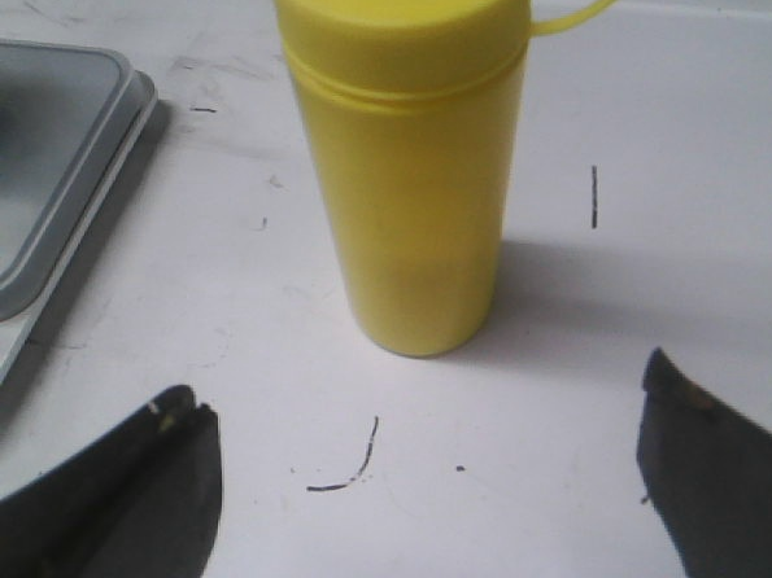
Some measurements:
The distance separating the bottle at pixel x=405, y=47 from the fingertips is 3 in.
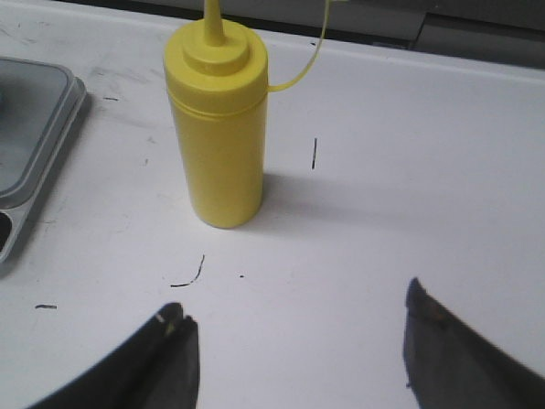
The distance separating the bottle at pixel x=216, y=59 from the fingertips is 7 in.
